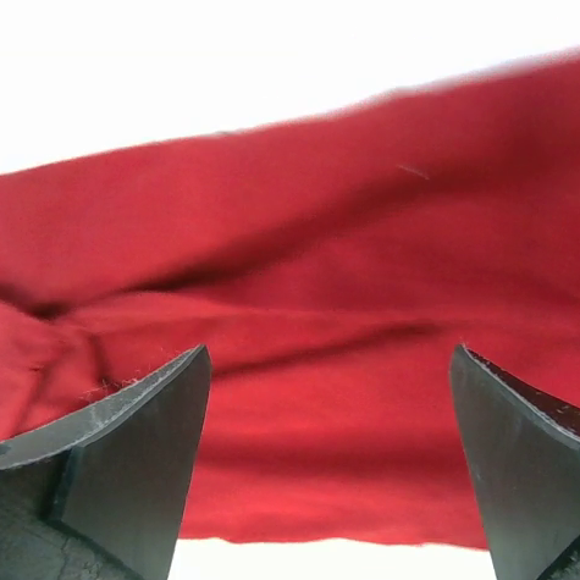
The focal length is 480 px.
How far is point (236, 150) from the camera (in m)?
0.22
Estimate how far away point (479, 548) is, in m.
0.24
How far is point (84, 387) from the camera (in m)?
0.28
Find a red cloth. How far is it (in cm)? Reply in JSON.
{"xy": [374, 244], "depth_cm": 21.0}
